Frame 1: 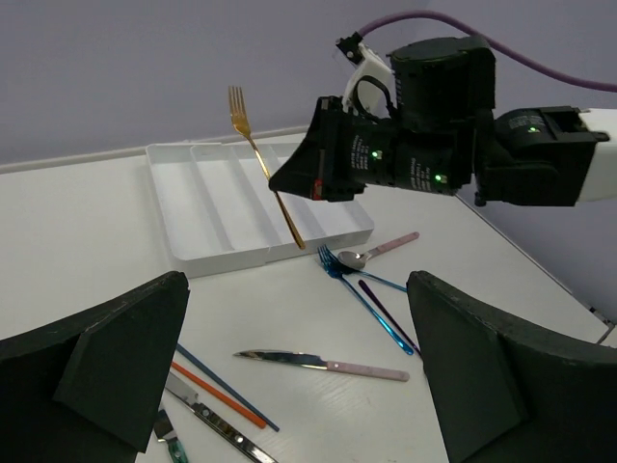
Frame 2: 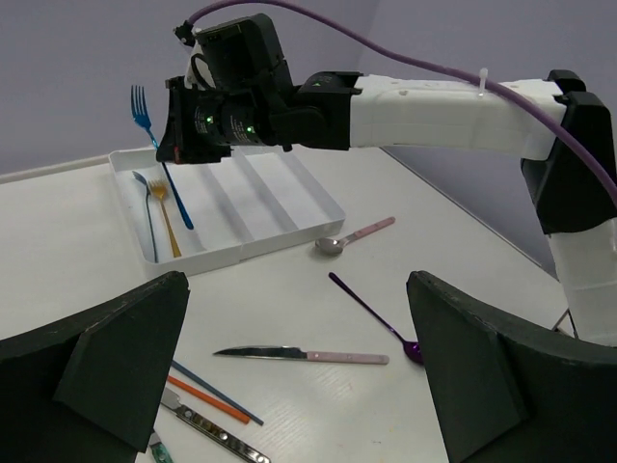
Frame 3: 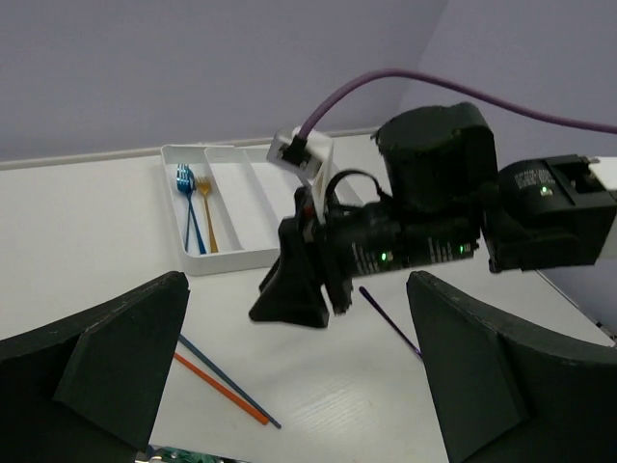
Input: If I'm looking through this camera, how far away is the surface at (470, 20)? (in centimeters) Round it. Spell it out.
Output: eighty-two centimetres
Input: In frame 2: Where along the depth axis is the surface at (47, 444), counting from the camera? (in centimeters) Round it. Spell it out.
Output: eight centimetres
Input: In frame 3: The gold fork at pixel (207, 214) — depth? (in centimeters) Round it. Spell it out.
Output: sixty-two centimetres
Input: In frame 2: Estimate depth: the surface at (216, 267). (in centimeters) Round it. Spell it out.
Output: fifty-six centimetres
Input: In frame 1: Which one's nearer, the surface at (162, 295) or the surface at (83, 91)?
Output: the surface at (162, 295)
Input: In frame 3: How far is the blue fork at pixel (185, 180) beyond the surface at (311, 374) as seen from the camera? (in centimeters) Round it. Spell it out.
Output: sixteen centimetres
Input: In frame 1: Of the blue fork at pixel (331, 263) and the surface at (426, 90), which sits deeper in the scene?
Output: the blue fork at pixel (331, 263)
